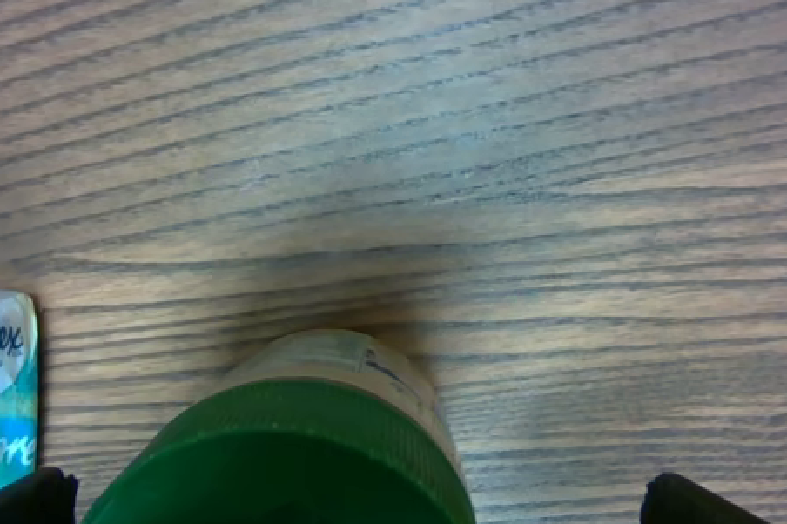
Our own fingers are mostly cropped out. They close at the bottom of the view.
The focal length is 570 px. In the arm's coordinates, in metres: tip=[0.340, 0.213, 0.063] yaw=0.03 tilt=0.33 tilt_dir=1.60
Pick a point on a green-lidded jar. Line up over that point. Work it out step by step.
Green-lidded jar: pixel (277, 503)
Where the gripper would land: (371, 500)
Error right in the image ≈ -0.012 m
Error up in the image ≈ 0.010 m
Image right, in the arm's axes = (cos(yaw), sin(yaw)) = (cos(0.03), sin(0.03)) = (1.000, 0.030)
Image up, in the arm's axes = (-sin(yaw), cos(yaw)) = (-0.030, 1.000)
Move = error right × image right + error up × image up = -0.012 × (1.000, 0.030) + 0.010 × (-0.030, 1.000) = (-0.012, 0.010) m
Goal = tip + move = (0.340, 0.213) + (-0.012, 0.010) = (0.328, 0.223) m
Distance to move = √((-0.012)² + 0.010²) = 0.016 m
Lined up already (within 0.02 m)? 0.016 < 0.02, so yes
